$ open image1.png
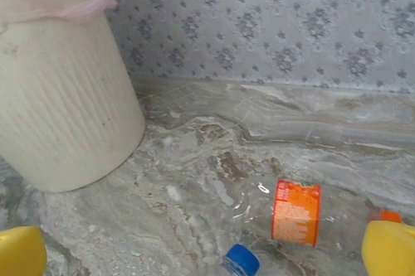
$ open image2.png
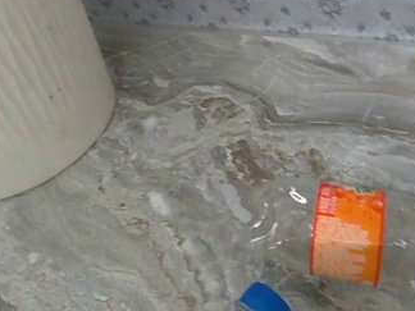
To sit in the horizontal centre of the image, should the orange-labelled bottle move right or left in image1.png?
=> Left.
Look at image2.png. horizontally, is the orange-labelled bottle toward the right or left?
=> Right.
